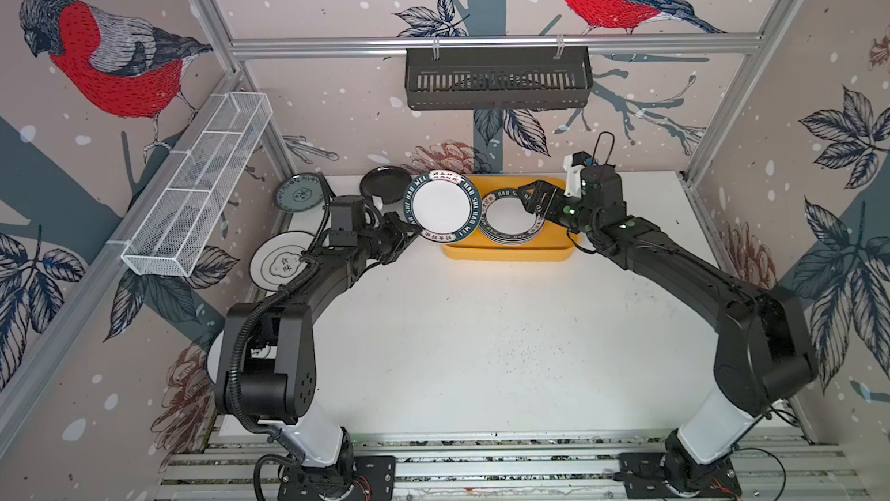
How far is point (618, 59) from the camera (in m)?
1.007
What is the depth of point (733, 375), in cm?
48.2
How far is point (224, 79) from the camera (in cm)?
94.5
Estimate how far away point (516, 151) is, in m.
1.212
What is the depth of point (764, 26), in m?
0.917
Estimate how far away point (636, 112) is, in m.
1.117
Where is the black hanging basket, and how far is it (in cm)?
(461, 82), 106.7 cm
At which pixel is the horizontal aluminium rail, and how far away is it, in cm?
(582, 46), 91.8 cm
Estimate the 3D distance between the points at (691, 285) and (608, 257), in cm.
14.3
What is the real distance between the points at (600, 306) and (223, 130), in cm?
91.3
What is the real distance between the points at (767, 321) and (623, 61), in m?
0.706
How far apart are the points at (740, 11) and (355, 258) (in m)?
0.958
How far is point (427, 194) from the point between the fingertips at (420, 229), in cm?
9.0
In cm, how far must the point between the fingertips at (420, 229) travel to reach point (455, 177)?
15.3
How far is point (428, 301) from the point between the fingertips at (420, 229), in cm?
18.0
